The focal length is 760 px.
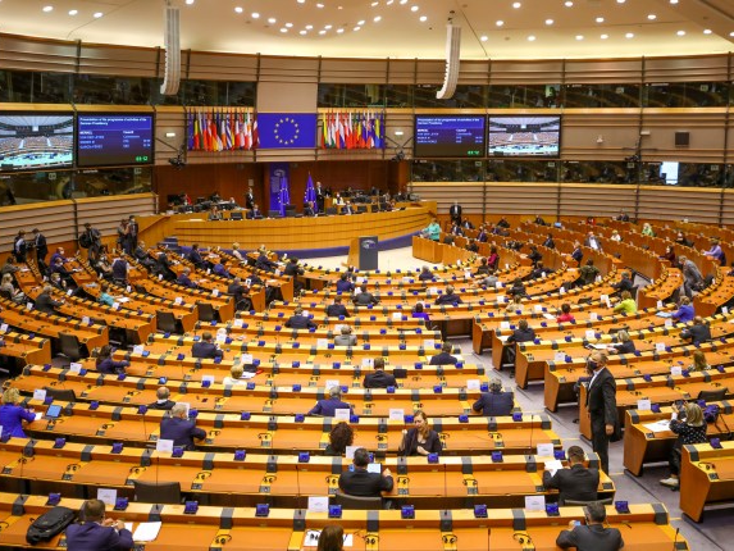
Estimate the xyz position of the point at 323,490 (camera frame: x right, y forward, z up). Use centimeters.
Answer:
(-49, 861, -242)

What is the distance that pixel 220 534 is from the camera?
767 cm

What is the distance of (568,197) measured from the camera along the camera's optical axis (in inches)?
1404

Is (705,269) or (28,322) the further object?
(705,269)

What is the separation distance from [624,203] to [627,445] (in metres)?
25.6

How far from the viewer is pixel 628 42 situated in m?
32.9

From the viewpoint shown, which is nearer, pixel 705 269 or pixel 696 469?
pixel 696 469

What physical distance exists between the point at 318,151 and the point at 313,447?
25565 millimetres

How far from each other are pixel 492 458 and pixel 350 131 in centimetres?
2659

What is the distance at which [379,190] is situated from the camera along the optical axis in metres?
37.2

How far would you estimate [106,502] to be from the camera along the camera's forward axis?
26.3 ft

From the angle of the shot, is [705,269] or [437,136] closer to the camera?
[705,269]

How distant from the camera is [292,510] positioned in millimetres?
7999

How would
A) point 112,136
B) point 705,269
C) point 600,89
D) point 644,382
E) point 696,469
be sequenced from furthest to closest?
point 600,89, point 112,136, point 705,269, point 644,382, point 696,469

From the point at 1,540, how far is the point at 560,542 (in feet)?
17.8

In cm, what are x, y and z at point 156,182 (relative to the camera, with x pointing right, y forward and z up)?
(-892, 3257, 394)

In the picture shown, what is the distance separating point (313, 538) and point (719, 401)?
713 centimetres

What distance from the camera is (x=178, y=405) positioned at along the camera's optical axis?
991 centimetres

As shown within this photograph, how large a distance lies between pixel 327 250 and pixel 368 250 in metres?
4.27

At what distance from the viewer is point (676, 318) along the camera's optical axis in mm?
16610

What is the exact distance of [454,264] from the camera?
27.8 meters

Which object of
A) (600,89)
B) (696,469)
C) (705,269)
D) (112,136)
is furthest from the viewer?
(600,89)

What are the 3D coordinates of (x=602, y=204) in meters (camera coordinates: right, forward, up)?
(10.94, 35.15, 3.30)
